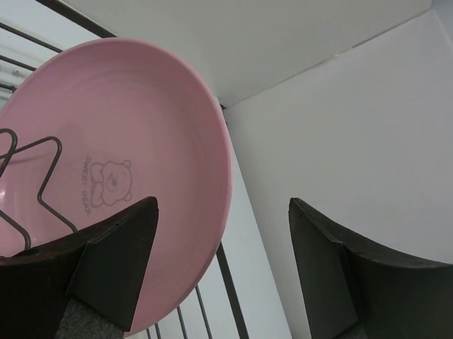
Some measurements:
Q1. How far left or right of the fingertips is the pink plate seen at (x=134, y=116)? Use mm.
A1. left 66 millimetres

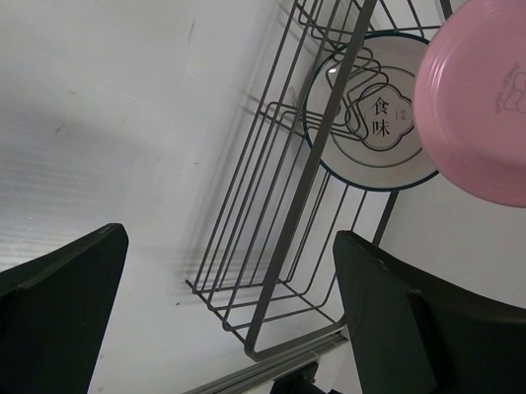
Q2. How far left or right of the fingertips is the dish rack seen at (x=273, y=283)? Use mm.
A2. right 30 millimetres

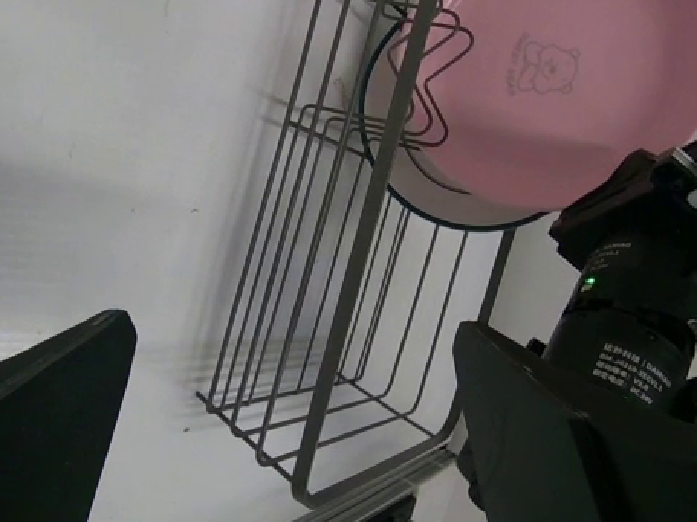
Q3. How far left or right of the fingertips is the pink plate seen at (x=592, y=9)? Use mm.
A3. right 183 millimetres

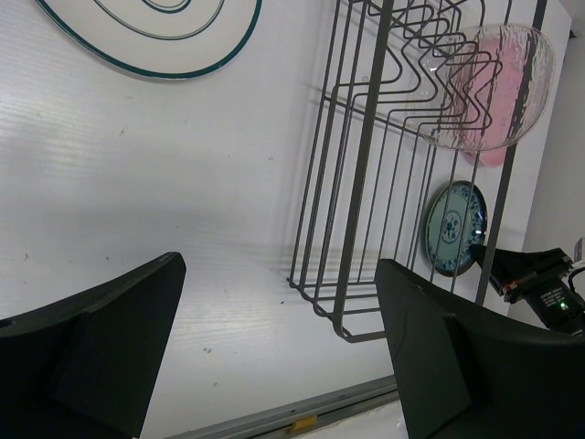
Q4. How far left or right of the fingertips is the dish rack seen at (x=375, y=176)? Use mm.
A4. right 106 millimetres

